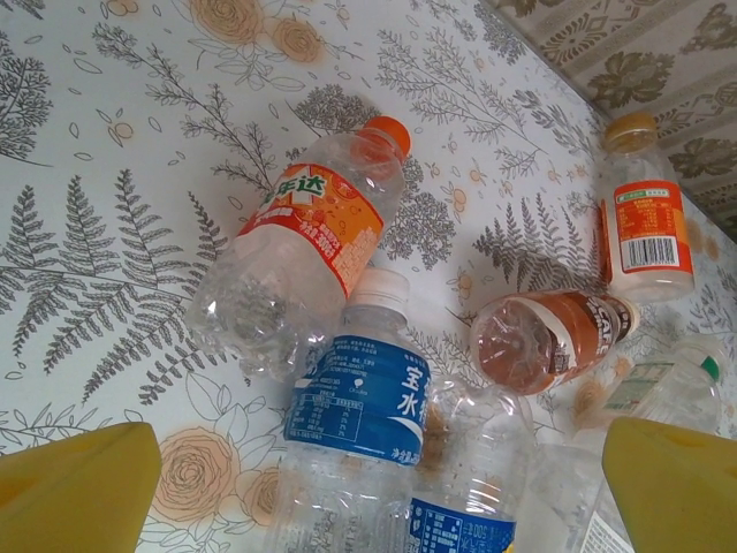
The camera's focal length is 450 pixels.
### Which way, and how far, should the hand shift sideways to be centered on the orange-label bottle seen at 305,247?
2.9 centimetres to the left

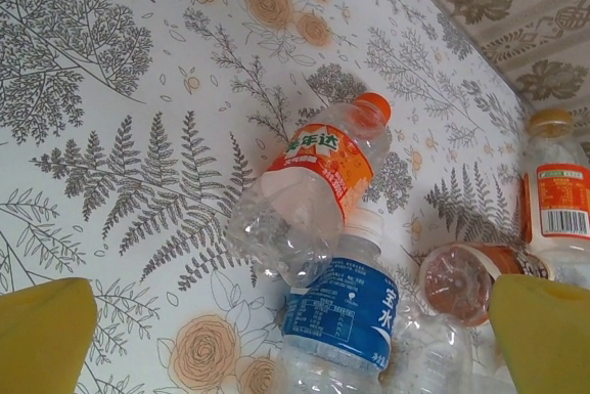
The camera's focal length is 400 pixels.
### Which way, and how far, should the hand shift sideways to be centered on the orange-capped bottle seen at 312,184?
1.2 centimetres to the right

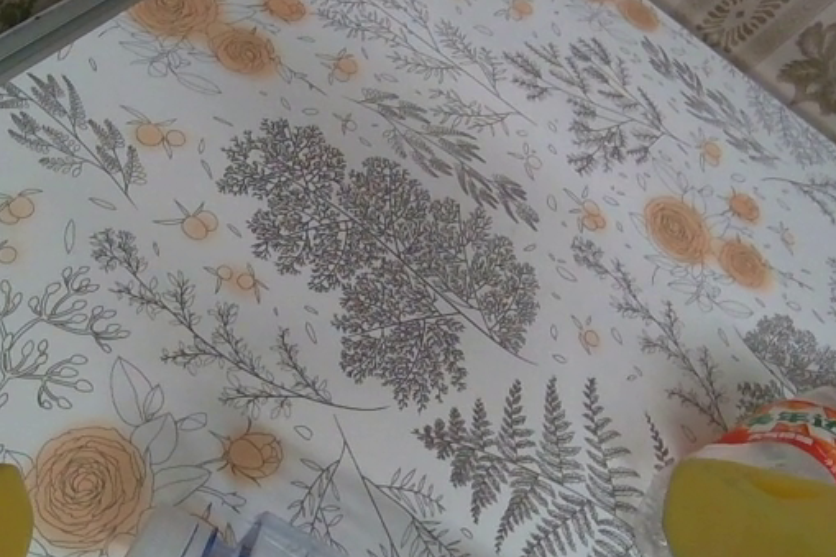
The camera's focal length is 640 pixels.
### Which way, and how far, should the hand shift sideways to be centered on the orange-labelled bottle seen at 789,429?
17.3 centimetres to the right

